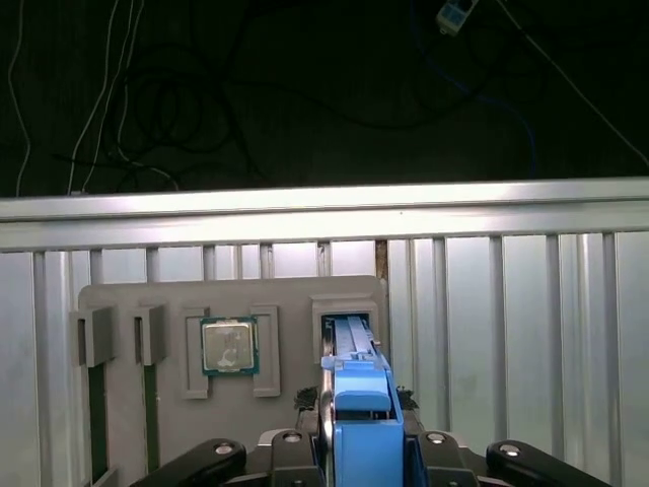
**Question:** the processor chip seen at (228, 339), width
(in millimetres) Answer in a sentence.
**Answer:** The processor chip seen at (228, 339) has a width of 35mm.

